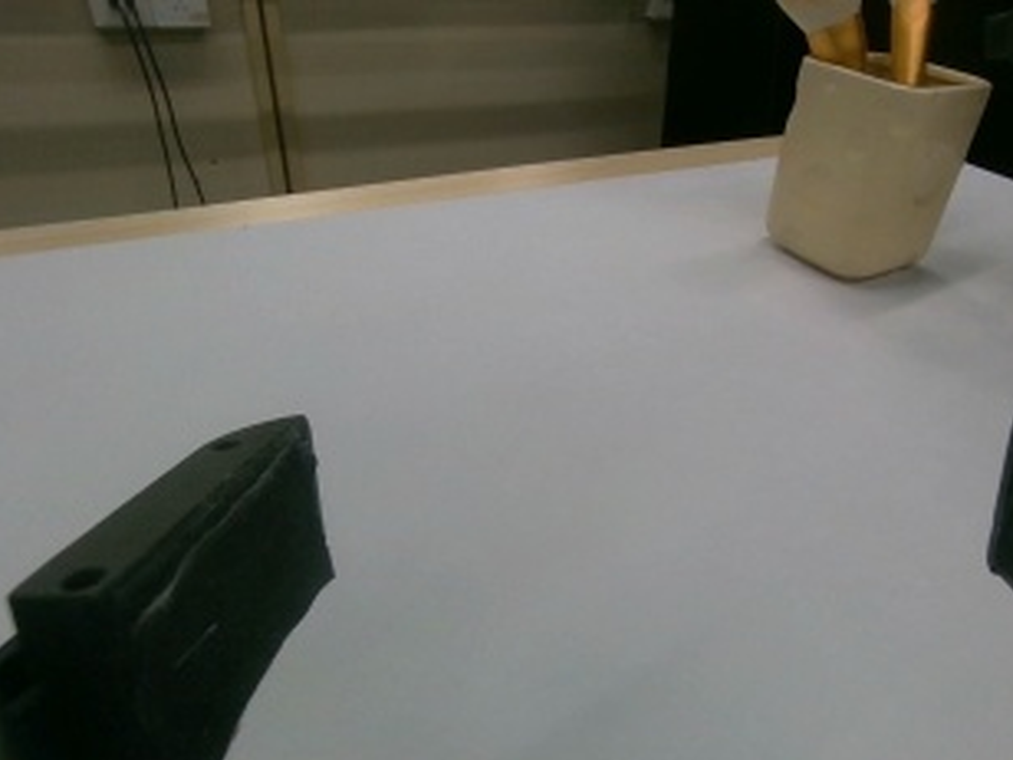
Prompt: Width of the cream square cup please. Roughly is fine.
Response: From the image, the width of the cream square cup is estimated at 98 millimeters.

